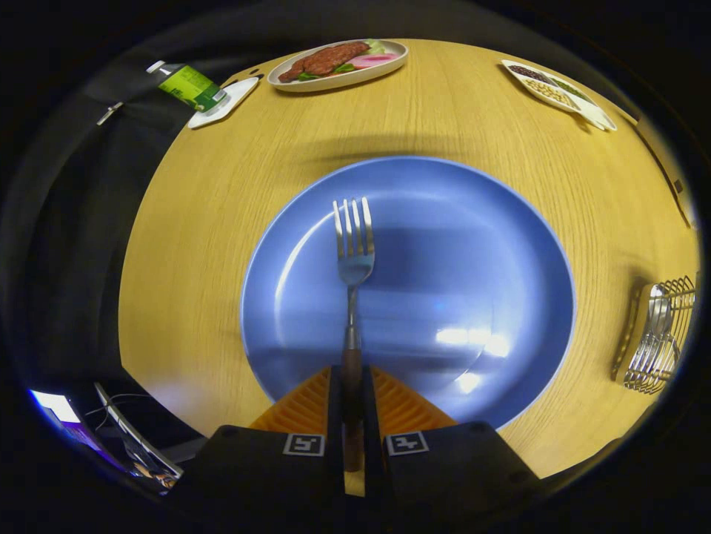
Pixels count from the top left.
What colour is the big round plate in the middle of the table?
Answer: Blue
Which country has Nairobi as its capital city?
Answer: Nairobi is the capital of Kenya.
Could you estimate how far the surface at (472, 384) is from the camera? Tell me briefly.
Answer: About 121 mm from the camera.
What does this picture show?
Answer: A gripper holds a fork over a large blue plate on a wooden table, with dishes of food and other items around it.
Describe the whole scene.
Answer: Seen through a wide-angle lens, a gripper holds a fork above an empty blue plate on a light wooden table. At the far side are a bottle with a green label, an oval dish of what looks like meat with garnishes, and a white divided dish of food. A wire rack holding metal utensils sits on the right, and the surroundings are mostly dark.
